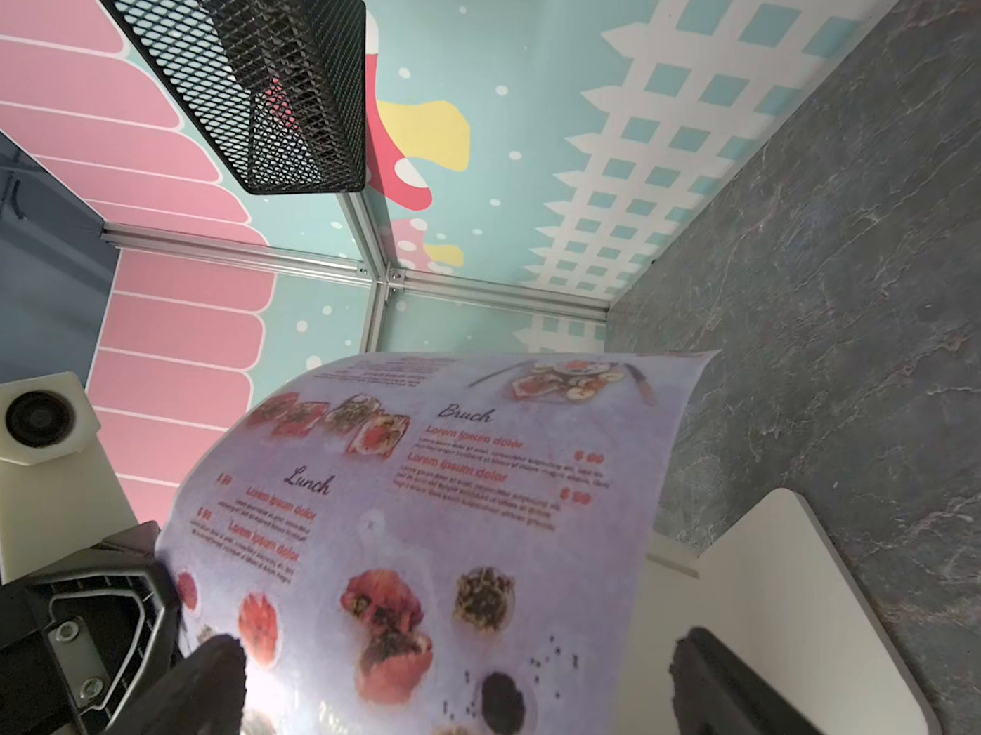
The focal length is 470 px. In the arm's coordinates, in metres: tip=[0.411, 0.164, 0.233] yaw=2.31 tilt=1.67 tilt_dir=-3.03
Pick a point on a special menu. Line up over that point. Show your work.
Special menu: pixel (438, 547)
Where the gripper would land: (461, 670)
Error right in the picture: about 0.021 m (measured in the arm's xy plane; from this camera angle, the point appears left of the landing spot)
Error up in the picture: about 0.002 m
Picture right, in the arm's axes = (cos(yaw), sin(yaw)) = (cos(2.31), sin(2.31)) = (-0.674, 0.739)
Picture up, in the arm's axes = (-sin(yaw), cos(yaw)) = (-0.739, -0.674)
Move = error right * picture right + error up * picture up = 0.021 * (-0.674, 0.739) + 0.002 * (-0.739, -0.674) = (-0.016, 0.014) m
Goal = tip + move = (0.411, 0.164) + (-0.016, 0.014) = (0.395, 0.178) m
Length of the move = sqrt((-0.016)^2 + 0.014^2) = 0.021 m
Lined up already (within 0.02 m)? 0.021 >= 0.02, so no
